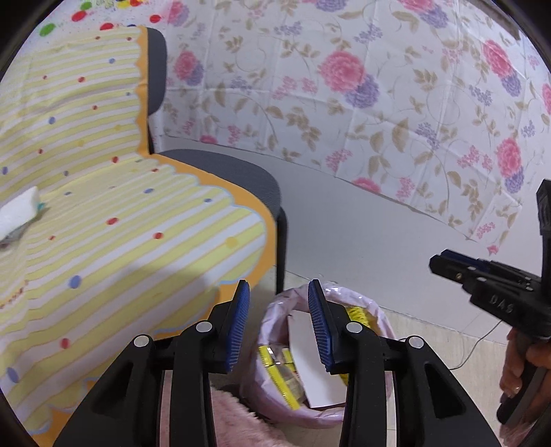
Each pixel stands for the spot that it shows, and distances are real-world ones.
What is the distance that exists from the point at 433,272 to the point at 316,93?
0.461 meters

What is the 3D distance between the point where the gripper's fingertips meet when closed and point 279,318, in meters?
0.249

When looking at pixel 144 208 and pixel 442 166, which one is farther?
pixel 442 166

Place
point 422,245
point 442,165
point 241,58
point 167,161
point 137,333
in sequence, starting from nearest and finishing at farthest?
1. point 137,333
2. point 167,161
3. point 442,165
4. point 241,58
5. point 422,245

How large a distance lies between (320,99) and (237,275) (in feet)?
1.476

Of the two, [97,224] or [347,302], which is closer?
[97,224]

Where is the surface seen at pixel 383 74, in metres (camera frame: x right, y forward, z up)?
(0.240, 0.331, 0.359)

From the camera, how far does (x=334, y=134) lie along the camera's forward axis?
1.526 feet

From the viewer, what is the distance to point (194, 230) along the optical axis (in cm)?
20.4

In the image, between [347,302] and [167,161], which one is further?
[347,302]

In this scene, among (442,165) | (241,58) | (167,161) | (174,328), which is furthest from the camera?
(241,58)

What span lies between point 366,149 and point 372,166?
0.149 ft

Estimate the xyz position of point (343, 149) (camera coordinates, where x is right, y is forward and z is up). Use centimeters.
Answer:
(16.5, 47.7, 20.8)

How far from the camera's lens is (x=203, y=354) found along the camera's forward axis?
0.063m

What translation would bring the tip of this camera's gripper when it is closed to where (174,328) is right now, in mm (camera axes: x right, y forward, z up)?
(-81, 11, -40)

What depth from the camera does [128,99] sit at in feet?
0.969

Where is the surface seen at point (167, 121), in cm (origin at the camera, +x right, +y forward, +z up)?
(-40.4, 63.1, 41.8)

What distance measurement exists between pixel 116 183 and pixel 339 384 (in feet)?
1.691

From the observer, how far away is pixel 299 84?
0.423 m

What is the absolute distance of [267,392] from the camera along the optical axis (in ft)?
0.792

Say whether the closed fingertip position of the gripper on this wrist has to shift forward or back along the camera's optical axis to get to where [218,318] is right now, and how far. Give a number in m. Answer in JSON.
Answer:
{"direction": "back", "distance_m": 0.046}

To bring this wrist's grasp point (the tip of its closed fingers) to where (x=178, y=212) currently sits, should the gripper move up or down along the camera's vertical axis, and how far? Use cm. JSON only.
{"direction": "up", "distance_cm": 5.9}

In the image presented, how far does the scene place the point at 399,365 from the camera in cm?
5.9

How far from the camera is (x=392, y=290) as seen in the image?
0.641m

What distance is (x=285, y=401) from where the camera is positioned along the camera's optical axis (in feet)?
0.752

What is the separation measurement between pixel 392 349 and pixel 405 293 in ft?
2.320

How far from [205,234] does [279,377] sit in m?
0.225
